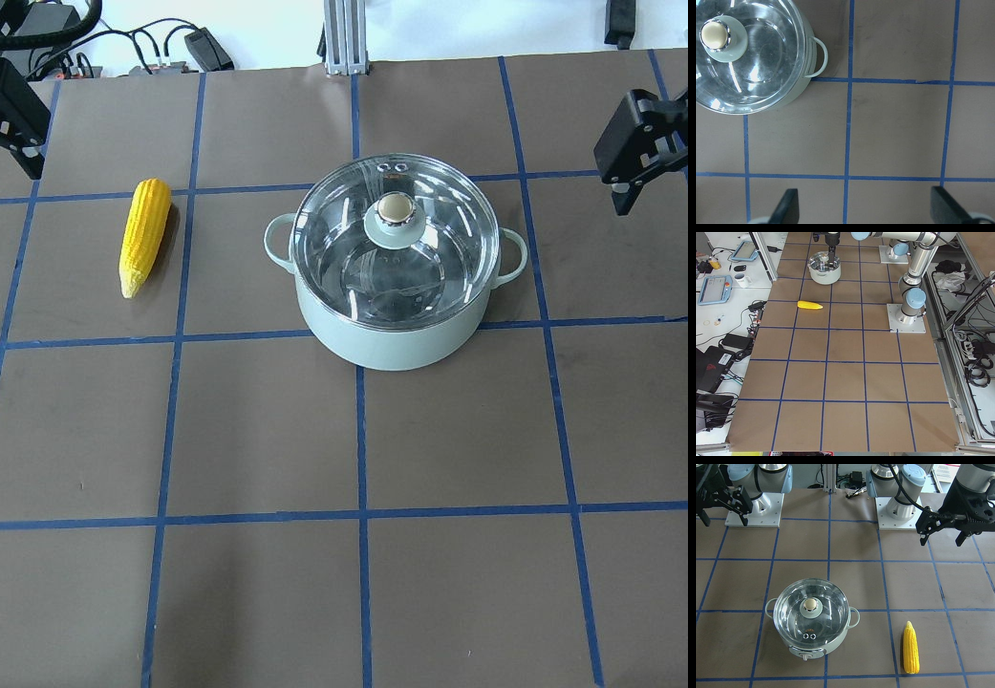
In the wrist camera frame, the gripper points at the lid located at <752, 65> by going up.
The lateral offset of the lid located at <752, 65> from the gripper fingertips is 0.186 m to the left.
To be level with the lid located at <752, 65>, the gripper must still advance 0.252 m.
